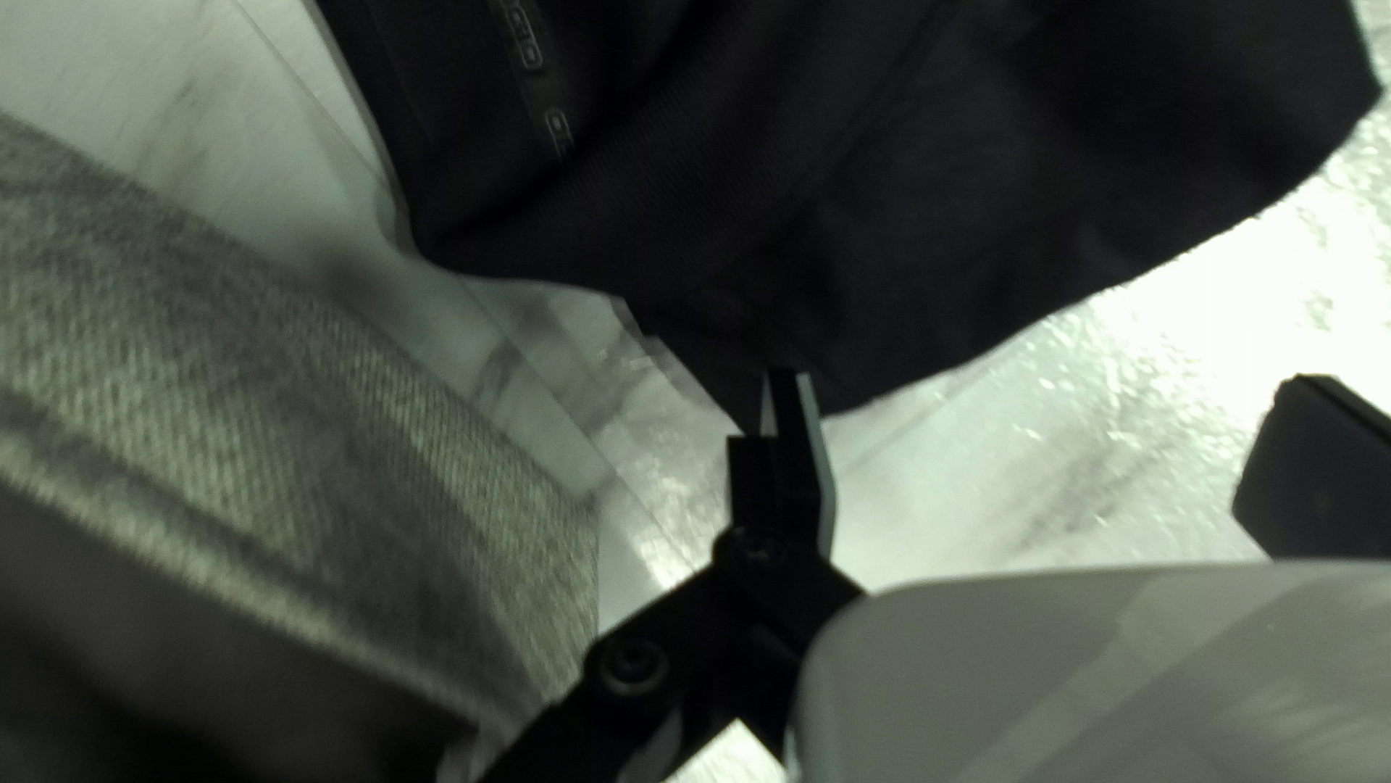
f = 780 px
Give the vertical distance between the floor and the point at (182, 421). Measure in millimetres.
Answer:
90 mm
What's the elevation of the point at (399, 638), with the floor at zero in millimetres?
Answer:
105 mm
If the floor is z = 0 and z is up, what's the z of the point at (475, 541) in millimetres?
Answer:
30 mm
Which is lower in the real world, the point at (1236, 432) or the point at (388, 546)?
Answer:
the point at (1236, 432)
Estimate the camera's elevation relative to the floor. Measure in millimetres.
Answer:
231 mm
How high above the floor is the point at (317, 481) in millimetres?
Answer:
84 mm
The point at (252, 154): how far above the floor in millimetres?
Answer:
0 mm
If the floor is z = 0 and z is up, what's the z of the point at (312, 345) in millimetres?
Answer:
37 mm
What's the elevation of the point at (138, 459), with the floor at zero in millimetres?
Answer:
99 mm
